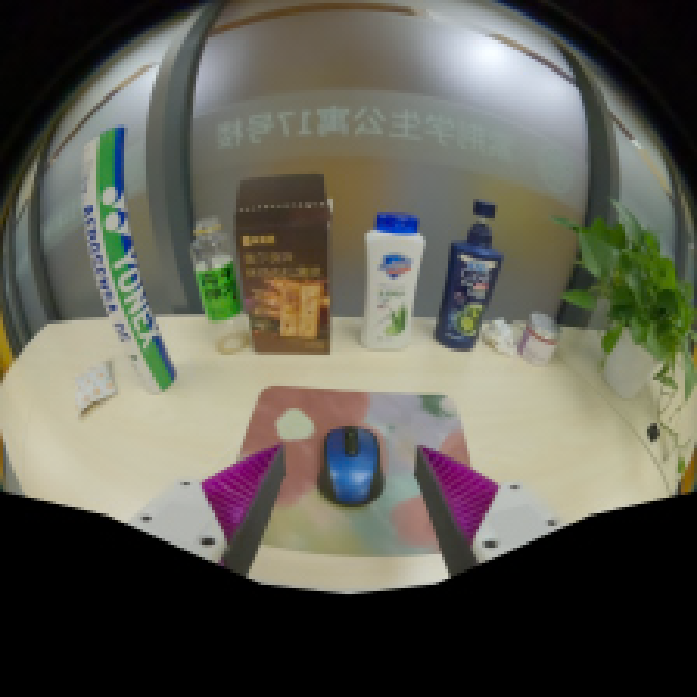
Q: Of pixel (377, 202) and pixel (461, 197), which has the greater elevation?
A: pixel (461, 197)
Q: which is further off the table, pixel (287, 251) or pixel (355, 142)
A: pixel (355, 142)
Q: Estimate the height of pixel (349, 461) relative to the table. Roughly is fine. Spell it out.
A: four centimetres
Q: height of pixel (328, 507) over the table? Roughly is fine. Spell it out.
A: zero centimetres
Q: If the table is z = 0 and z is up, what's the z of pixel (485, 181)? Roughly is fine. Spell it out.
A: twenty-eight centimetres
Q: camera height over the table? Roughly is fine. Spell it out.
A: twenty-six centimetres
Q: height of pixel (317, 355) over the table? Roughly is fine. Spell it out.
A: zero centimetres
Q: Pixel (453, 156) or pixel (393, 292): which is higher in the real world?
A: pixel (453, 156)
